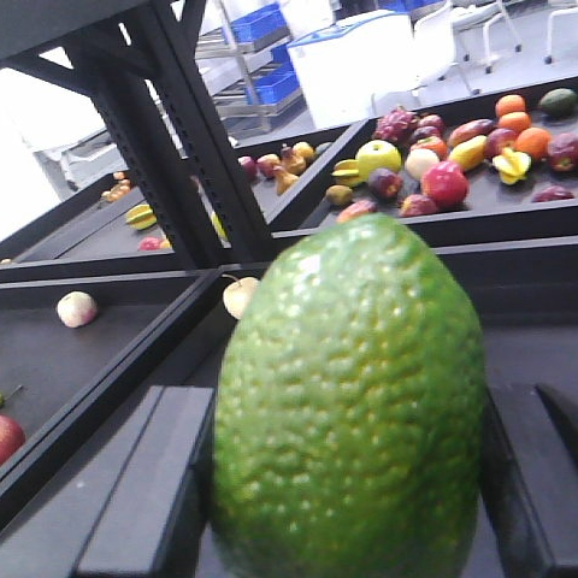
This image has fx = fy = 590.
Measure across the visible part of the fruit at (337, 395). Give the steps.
Physical span ≈ 5.1 cm
Opposite edges: (219, 392), (486, 401)
Span in pixels = √((486 − 219)² + (401 − 392)²) = 267 px
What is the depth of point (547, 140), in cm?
127.6
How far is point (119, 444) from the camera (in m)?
0.104
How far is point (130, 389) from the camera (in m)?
0.969
